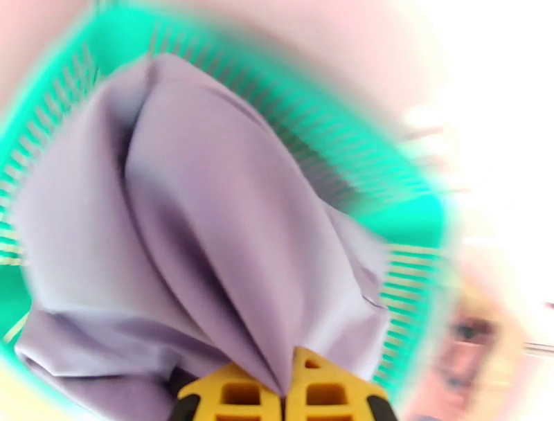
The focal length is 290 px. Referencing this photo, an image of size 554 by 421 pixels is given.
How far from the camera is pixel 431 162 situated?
242mm

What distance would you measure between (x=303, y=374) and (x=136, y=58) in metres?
0.232

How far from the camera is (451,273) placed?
0.379 meters

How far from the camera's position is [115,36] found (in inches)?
5.98

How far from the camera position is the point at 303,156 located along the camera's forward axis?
238mm

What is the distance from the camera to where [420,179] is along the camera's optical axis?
0.220m

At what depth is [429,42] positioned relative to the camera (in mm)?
139

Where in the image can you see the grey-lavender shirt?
[208, 228]

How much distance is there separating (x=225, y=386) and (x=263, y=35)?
231mm

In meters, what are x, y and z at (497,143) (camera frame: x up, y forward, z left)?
(0.058, 0.174, -0.173)

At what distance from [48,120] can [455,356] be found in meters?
0.566

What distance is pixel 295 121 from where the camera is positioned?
0.208m

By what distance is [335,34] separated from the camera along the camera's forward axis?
17.1cm

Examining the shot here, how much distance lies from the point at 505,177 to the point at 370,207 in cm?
14.0

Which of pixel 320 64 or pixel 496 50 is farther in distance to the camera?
pixel 320 64

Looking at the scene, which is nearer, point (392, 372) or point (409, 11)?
point (409, 11)

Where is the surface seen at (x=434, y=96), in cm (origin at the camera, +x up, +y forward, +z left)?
(8.8, 17.7, -11.3)

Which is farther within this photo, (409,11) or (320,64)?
(320,64)
